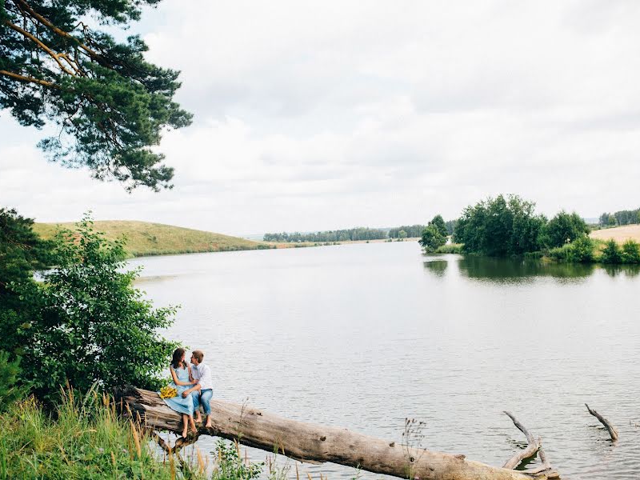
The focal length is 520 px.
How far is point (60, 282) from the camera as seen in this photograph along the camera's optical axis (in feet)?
45.3

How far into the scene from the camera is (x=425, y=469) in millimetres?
10471

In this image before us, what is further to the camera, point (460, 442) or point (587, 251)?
point (587, 251)

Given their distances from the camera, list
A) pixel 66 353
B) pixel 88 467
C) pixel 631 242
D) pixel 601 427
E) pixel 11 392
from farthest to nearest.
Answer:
pixel 631 242, pixel 601 427, pixel 66 353, pixel 11 392, pixel 88 467

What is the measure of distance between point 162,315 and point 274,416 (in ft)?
15.4

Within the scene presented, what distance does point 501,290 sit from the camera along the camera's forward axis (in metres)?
50.2

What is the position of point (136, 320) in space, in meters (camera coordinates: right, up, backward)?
(-4.87, -2.13, -13.88)

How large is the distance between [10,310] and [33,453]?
652cm

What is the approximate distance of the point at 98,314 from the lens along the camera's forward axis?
1354 centimetres

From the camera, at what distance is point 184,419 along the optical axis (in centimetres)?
1089

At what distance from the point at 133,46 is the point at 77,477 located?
13154 mm

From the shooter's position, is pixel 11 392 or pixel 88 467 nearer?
pixel 88 467

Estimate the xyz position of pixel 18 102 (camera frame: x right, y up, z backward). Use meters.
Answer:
(-9.17, 4.19, -15.88)

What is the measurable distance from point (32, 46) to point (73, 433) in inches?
447

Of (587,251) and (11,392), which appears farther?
(587,251)

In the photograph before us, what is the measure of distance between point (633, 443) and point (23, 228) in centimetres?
1781

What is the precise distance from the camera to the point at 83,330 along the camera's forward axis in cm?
1332

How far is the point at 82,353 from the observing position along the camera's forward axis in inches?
525

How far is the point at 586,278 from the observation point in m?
57.0

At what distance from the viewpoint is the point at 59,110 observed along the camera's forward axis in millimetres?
16057

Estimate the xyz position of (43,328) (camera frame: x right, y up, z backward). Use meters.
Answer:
(-6.99, -2.23, -13.22)

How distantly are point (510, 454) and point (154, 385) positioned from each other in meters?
9.52

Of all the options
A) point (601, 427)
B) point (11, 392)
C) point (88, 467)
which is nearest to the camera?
point (88, 467)
